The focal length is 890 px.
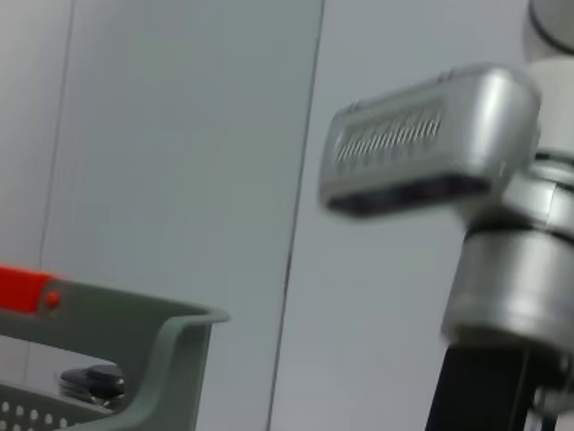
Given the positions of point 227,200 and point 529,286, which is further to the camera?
point 227,200

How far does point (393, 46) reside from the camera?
959 millimetres

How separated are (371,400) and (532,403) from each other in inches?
22.28

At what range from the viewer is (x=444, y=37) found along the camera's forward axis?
3.084 feet

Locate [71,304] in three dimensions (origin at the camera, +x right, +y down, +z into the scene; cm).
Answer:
(-11.3, 4.7, 46.2)

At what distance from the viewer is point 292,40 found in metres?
0.940

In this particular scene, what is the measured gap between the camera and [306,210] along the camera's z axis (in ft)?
3.223

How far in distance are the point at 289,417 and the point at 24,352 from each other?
39.8 centimetres

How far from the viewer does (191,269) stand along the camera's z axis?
81.8cm

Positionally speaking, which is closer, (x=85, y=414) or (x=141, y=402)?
(x=141, y=402)

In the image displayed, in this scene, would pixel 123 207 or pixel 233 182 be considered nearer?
pixel 123 207

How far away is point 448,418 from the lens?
1.327ft

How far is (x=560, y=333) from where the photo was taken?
388 millimetres

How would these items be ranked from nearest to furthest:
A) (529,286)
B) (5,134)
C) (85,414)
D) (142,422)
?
(142,422), (529,286), (85,414), (5,134)

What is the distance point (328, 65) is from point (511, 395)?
645 mm

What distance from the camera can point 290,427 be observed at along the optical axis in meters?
0.975

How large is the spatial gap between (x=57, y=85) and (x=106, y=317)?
0.827ft

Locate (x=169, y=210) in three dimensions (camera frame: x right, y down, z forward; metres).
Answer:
(-0.103, -0.004, 0.778)

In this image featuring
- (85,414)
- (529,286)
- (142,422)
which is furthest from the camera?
(85,414)

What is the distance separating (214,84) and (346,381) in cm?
35.2

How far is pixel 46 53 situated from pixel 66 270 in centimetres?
16.3

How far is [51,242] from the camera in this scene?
2.135ft

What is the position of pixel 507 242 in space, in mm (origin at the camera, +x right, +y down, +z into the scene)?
(97, 12, 406)
